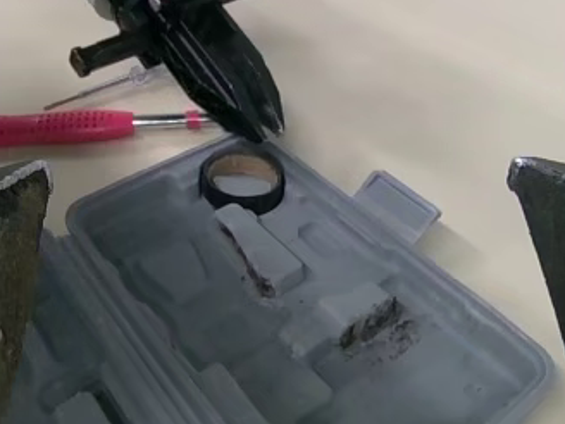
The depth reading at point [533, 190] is 10.1 cm.
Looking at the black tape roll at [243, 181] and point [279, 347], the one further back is the black tape roll at [243, 181].
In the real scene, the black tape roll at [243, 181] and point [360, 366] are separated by 11.9 cm, point to point.
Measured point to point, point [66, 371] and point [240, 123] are 14.2 cm apart.
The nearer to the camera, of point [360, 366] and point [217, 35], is point [360, 366].
